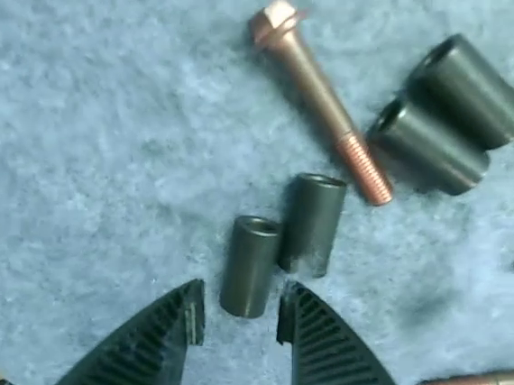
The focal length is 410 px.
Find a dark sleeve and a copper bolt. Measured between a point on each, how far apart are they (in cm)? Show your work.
Dark sleeve: pixel (249, 266), depth ≈ 14.1 cm
Copper bolt: pixel (319, 112), depth ≈ 13.2 cm
Gap across the image ≈ 5.6 cm
Depth gap = 14.1 - 13.2 = 0.9 cm
Total distance = √(gap across the image² + depth gap²) = √(5.6² + 0.9²) = 5.7 cm
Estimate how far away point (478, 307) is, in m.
0.157
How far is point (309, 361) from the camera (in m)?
0.092
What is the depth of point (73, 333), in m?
0.169
